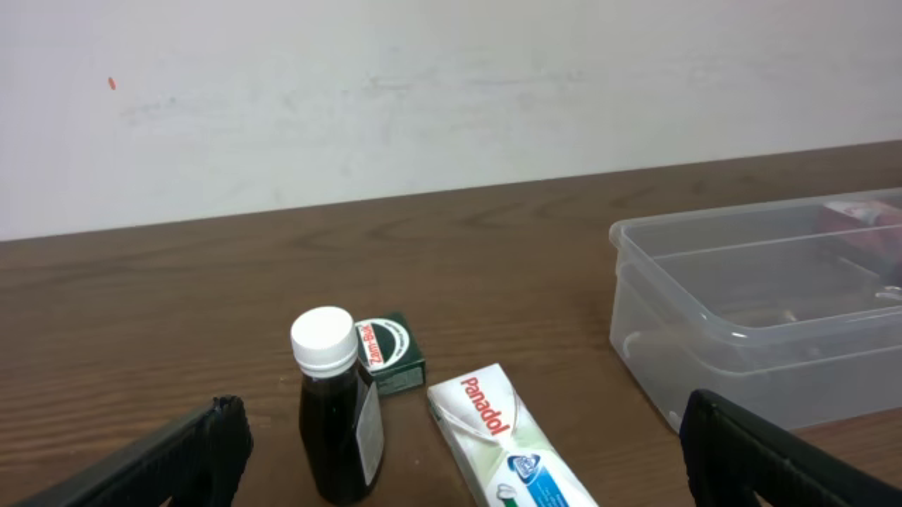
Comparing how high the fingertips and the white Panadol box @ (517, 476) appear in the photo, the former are higher.
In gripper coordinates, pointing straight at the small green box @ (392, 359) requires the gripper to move down.
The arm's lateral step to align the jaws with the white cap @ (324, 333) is 5.8 cm left.
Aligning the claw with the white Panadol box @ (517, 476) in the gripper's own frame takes 3.2 cm right and 13.0 cm down.
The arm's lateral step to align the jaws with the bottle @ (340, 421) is 5.4 cm left.
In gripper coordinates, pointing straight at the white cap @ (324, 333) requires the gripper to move down.
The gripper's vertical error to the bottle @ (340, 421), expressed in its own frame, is 9.6 cm down.
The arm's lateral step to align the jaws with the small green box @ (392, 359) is 4.2 cm left.
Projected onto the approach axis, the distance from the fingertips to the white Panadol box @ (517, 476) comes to 8.7 cm.
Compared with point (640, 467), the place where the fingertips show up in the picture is higher.
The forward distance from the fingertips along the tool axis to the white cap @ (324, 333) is 10.0 cm.
